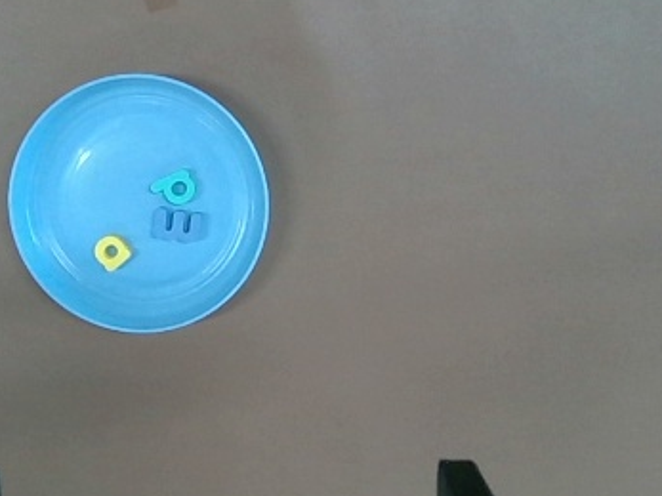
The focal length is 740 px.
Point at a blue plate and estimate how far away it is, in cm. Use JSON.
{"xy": [100, 155], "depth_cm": 57.3}
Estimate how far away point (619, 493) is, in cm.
60.8
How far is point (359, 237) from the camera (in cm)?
58.4
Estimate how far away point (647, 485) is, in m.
0.607
